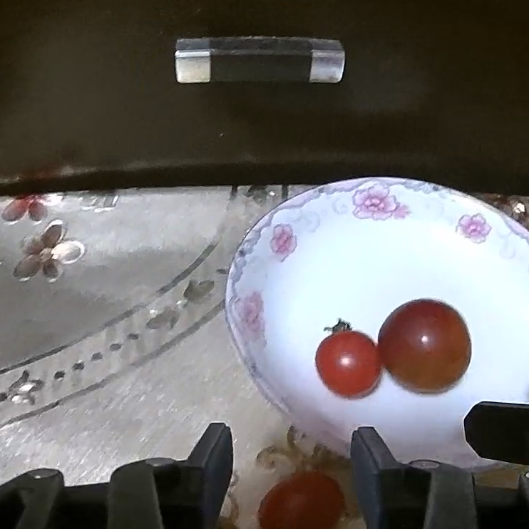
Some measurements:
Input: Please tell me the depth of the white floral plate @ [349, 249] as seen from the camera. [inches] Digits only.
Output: 11.3
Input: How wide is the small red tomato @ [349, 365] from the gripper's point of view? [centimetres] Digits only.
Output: 2.9
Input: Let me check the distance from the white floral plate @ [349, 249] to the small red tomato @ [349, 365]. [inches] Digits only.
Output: 3.5
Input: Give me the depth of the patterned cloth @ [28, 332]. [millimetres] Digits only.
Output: 246
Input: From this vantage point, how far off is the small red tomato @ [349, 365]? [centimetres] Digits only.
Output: 22.0
